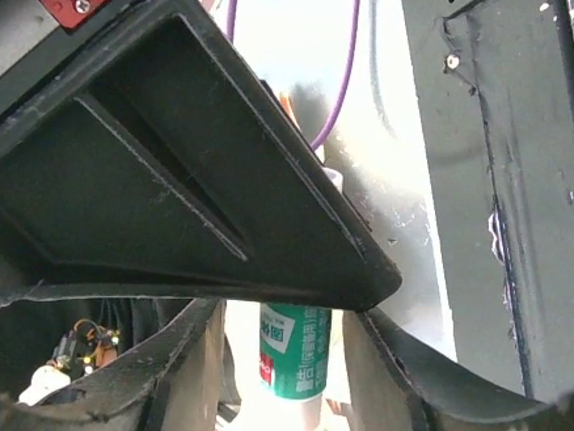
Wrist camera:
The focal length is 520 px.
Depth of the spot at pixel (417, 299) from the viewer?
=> Roughly 414 mm
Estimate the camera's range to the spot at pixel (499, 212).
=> Roughly 333 mm
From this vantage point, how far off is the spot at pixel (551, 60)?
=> Roughly 293 mm
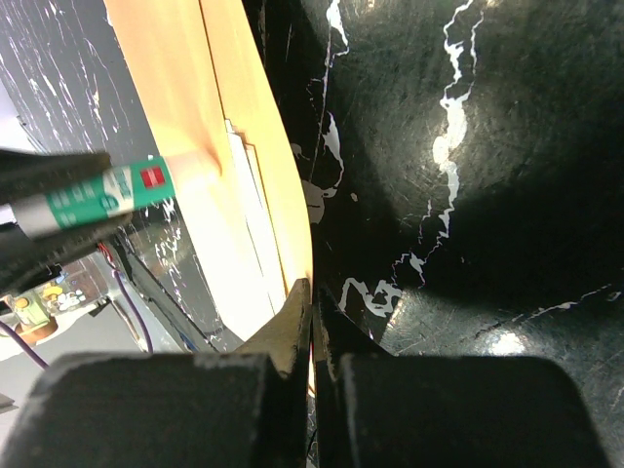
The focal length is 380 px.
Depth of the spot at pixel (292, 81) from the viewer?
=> Roughly 118 mm
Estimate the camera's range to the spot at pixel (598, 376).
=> Roughly 89 mm
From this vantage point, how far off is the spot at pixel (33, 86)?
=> Roughly 428 mm
